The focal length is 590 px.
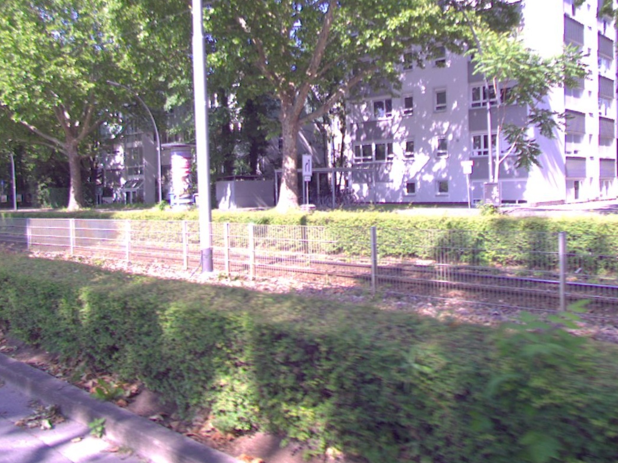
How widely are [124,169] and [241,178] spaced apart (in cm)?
2199

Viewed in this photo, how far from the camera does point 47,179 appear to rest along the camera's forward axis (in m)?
59.5

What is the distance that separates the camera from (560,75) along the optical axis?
21377 mm

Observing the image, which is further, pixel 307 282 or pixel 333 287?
pixel 307 282

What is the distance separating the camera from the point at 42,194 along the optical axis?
5998cm

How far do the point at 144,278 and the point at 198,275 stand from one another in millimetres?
968

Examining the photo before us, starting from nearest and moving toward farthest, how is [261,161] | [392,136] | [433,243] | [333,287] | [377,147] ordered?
[333,287]
[433,243]
[392,136]
[377,147]
[261,161]

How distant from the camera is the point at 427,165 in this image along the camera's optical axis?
1486 inches

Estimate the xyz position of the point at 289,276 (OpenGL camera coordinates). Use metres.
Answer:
(-0.31, -0.76, -10.49)

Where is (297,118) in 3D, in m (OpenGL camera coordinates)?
(-0.59, 5.75, -30.79)

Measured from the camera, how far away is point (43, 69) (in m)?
44.9

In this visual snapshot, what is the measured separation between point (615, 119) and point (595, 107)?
4085mm

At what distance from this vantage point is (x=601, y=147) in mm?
41049

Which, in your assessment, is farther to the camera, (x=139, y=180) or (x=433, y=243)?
(x=139, y=180)

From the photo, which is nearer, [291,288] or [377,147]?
[291,288]

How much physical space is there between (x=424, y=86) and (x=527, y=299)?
32.1m

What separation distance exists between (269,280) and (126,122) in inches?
1855

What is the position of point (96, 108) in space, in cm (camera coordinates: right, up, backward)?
(-1625, 921, -4629)

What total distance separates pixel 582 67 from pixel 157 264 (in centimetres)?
1800

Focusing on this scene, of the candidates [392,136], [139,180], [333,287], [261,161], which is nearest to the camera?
[333,287]

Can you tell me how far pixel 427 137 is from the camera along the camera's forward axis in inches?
1481

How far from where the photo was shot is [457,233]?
34.4ft

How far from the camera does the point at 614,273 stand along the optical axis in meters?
8.70
